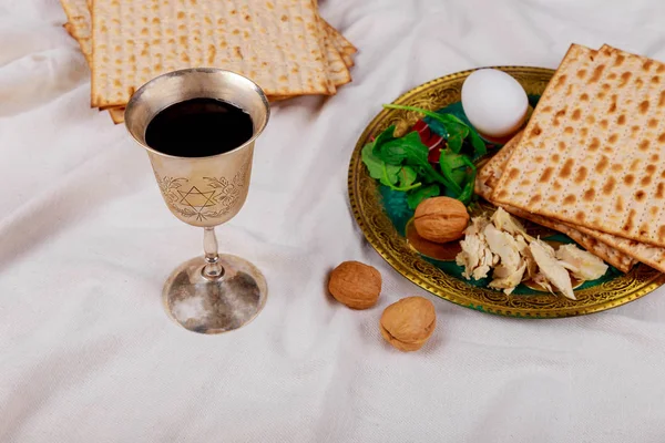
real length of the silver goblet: 16.3 centimetres
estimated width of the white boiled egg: 4.6 centimetres
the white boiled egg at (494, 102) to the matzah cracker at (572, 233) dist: 11.4 centimetres
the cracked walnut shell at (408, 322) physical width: 3.8 centimetres
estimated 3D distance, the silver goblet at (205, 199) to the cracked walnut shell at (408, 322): 15.3 centimetres
